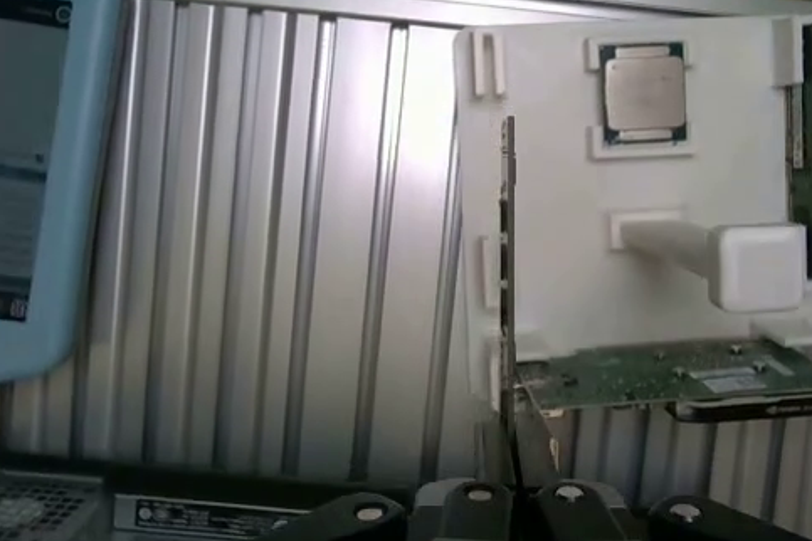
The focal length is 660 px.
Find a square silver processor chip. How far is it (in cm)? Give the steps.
Position in the image: (643, 76)
Edge pixels: (642, 48), (647, 140)
Size in pixels = √((647 - 642)² + (140 - 48)²) = 92 px
Real size ≈ 4.9 cm
Depth = focal length · real size / size in pixels = 660 · 4.9 / 92 = 35.2 cm
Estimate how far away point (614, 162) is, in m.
0.362
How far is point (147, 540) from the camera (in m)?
0.343
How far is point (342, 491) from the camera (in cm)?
36.1
